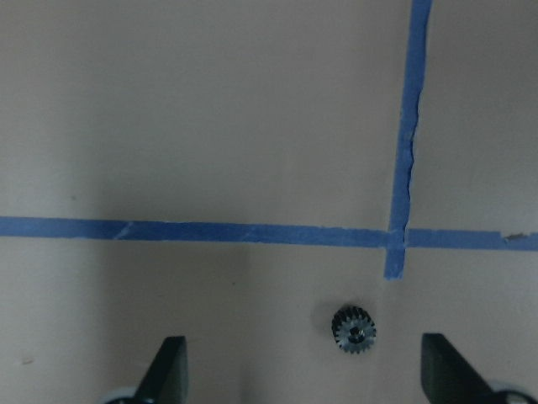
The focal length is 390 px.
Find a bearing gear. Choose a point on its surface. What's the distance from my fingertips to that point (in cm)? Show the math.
Where the fingertips would meet: at (301, 343), depth ≈ 16.0 cm
Bearing gear: at (354, 327), depth ≈ 20.1 cm
Forward = object depth - fingertip depth = 20.1 - 16.0 = 4.1 cm
Right of the fingertips ≈ 3.0 cm
Down from the fingertips ≈ 0.7 cm
Distance = √(forward² + right² + down²) = √(4.1² + 3.0² + 0.7²) = 5.1 cm
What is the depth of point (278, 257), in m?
0.201
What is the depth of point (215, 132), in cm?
19.1
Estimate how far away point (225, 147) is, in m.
0.192
